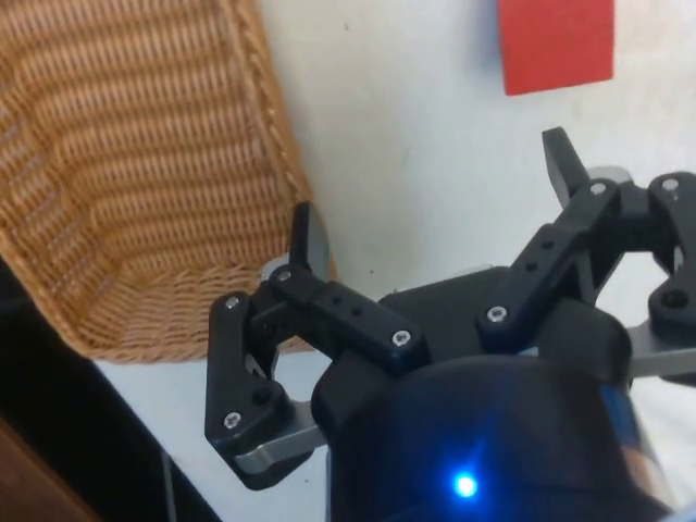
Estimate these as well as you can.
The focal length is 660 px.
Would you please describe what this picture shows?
A black robotic gripper with a glowing blue light is held open over a whitish surface, with a woven basket on the left and a red block near the top.
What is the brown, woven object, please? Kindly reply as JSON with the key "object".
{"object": "wicker basket"}
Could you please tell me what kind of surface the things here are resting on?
They are resting on a flat, whitish surface.
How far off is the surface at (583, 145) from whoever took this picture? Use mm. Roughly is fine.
385 mm
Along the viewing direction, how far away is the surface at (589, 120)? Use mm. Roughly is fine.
374 mm
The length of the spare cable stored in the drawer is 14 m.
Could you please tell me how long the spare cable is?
14 m
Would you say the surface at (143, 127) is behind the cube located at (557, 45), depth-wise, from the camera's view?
yes
